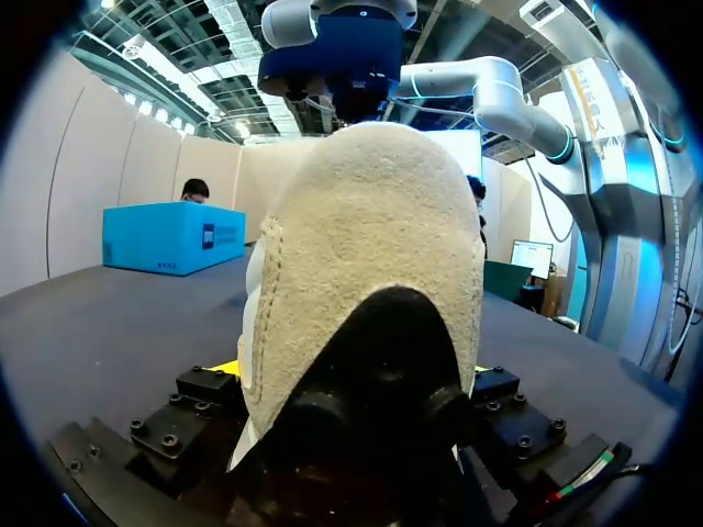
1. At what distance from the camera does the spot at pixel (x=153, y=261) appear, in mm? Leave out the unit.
343
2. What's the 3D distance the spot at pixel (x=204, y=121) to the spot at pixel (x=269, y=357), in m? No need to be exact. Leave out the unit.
6.42
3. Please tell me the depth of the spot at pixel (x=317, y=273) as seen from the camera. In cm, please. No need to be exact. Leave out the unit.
6
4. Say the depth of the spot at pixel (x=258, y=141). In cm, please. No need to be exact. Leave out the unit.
521
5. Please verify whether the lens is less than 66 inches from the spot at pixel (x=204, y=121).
no
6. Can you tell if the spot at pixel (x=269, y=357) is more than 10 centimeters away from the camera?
no
